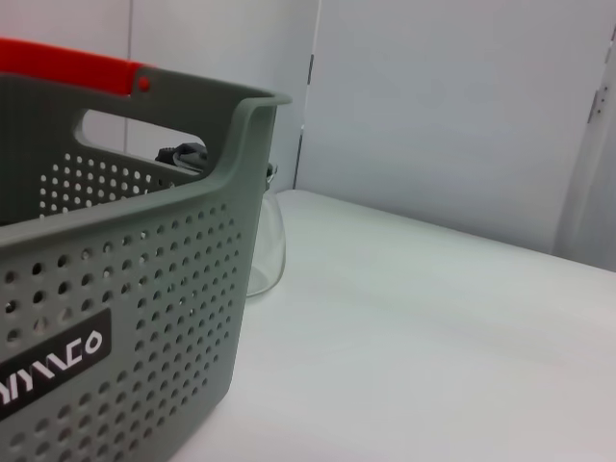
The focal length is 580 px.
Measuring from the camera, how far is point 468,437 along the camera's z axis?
0.38 metres

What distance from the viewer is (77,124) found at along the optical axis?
423 mm

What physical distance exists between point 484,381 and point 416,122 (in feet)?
1.66

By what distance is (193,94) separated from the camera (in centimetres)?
37.5

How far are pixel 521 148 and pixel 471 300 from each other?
32.2 cm

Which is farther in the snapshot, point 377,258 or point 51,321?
point 377,258

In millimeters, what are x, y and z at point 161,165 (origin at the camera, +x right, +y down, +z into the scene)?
(-96, -47, 400)

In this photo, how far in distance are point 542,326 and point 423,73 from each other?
434 mm

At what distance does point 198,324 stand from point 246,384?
0.11 m

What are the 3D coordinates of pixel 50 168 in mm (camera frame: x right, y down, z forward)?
(-184, -48, 433)

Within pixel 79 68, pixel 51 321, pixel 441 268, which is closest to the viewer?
pixel 51 321

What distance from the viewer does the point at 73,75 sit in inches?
16.22

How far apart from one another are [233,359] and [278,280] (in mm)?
217

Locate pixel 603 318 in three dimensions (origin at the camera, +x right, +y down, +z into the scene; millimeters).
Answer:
(308, 86, 607)

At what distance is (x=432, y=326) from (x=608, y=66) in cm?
47.8

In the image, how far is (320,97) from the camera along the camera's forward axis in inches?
36.14

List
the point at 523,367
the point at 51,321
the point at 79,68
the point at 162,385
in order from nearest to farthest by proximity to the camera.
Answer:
1. the point at 51,321
2. the point at 162,385
3. the point at 79,68
4. the point at 523,367

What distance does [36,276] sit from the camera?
195 mm

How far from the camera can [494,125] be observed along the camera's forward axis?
83.1 cm

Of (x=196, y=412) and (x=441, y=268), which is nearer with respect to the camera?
(x=196, y=412)

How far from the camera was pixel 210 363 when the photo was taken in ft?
1.07

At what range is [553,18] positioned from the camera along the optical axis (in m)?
0.78

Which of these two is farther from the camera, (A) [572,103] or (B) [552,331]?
(A) [572,103]
